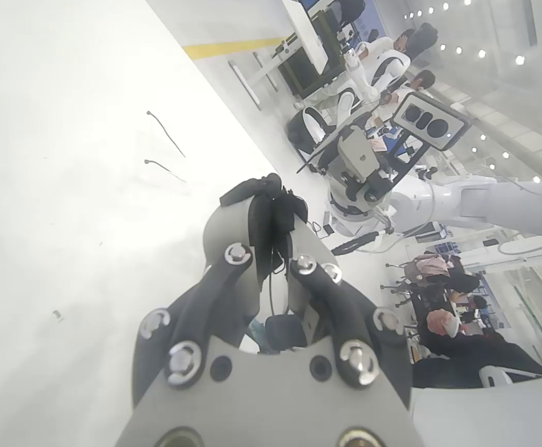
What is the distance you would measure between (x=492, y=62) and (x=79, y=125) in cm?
684.9

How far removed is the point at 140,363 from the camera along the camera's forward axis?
67 millimetres

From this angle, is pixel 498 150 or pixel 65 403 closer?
pixel 65 403

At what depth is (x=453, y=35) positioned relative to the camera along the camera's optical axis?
4611 millimetres

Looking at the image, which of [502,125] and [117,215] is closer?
[117,215]

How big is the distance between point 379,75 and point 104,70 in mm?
2187

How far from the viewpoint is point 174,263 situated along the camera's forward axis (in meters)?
0.347

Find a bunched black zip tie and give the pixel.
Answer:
(271, 243)

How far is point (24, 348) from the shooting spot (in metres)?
0.219

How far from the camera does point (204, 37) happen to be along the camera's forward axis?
1772 millimetres

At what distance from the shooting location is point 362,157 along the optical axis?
18.3 centimetres

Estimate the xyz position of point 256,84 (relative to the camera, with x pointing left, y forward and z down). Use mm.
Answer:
(142, 2171, -1380)

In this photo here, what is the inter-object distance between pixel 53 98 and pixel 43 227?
0.169 m

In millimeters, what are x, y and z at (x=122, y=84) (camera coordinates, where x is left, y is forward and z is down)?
(242, 367, -228)

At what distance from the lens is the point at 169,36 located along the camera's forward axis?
48.5 centimetres

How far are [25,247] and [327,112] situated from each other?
2.907 metres

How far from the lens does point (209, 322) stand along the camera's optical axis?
2.83 inches

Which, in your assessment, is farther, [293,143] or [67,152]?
[293,143]
